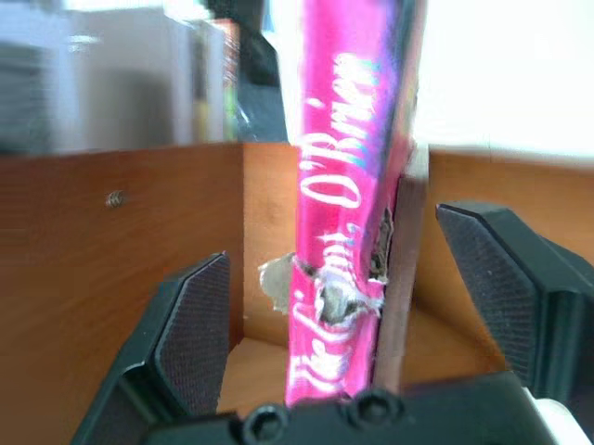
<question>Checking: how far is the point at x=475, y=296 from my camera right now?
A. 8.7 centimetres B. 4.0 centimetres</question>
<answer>A</answer>
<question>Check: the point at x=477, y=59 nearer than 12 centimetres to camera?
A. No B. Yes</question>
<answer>A</answer>
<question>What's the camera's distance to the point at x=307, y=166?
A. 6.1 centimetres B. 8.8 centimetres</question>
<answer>B</answer>
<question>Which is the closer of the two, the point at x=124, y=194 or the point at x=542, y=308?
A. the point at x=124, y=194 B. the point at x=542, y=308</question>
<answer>B</answer>
